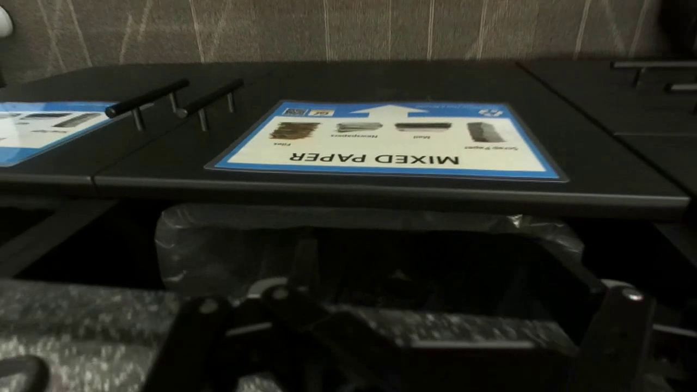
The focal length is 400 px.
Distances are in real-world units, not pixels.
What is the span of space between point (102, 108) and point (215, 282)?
1.002 ft

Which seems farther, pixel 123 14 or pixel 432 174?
pixel 123 14

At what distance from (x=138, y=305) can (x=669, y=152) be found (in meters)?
0.417

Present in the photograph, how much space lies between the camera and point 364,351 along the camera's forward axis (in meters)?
0.085

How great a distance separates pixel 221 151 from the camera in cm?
38.2

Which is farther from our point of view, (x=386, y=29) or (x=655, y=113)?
(x=386, y=29)

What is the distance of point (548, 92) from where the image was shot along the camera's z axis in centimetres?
55.2

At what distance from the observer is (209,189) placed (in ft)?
1.074

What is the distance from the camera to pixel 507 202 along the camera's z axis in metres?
0.300

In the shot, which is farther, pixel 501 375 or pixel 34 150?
pixel 34 150

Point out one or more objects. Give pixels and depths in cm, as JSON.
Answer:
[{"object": "plastic-lined bin", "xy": [337, 216], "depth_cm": 33.1}]

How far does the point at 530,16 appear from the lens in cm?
80.5

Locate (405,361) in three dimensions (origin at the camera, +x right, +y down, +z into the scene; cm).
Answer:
(1.1, 3.3, 8.2)

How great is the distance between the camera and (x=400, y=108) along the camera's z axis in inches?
19.52

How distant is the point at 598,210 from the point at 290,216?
23.7cm

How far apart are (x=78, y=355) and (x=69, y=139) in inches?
14.26

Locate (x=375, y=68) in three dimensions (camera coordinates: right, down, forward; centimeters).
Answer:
(4.8, -24.2, 74.5)

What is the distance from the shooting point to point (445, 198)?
1.001ft
